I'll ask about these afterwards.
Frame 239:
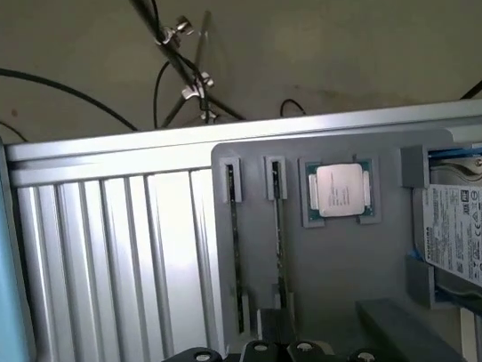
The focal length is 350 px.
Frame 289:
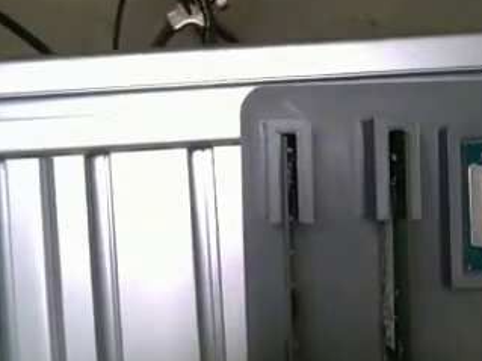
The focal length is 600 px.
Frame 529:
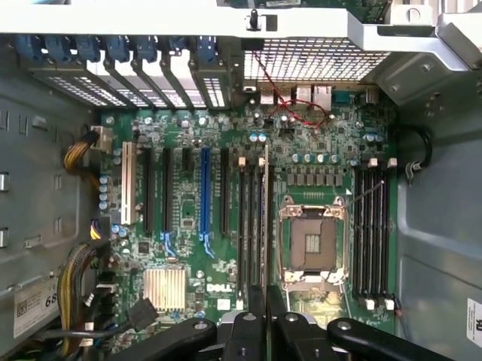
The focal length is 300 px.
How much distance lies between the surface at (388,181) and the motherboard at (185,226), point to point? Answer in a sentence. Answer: I'd say 22.4 cm.
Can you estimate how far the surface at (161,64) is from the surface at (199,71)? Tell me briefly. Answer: roughly 2.8 cm
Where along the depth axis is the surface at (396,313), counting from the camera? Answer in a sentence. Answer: That's 31.6 cm.
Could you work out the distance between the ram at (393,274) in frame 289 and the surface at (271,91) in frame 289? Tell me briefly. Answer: 7.9 cm or so.
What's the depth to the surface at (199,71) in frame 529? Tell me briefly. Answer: Approximately 21.2 cm.
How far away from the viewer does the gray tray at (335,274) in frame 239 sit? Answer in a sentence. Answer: It's about 29.8 cm away.
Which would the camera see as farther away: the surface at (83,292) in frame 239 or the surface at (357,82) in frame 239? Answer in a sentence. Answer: That's the surface at (357,82) in frame 239.
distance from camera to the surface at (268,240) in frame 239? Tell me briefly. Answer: Approximately 29.8 cm.
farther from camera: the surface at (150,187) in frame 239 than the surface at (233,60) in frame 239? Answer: no
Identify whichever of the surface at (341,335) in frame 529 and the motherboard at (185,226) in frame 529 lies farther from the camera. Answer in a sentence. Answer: The farther one is the motherboard at (185,226) in frame 529.
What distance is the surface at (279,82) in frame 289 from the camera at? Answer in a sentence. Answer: The surface at (279,82) in frame 289 sits about 22.7 cm away.
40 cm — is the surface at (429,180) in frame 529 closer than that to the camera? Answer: yes
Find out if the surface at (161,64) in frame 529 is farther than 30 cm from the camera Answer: no
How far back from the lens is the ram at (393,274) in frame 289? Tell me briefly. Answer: 20.4 cm from the camera.
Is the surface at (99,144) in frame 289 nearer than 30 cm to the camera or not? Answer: yes
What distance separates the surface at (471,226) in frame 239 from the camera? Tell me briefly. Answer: About 21.6 cm.
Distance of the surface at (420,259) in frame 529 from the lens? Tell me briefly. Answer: Depth: 27.9 cm.
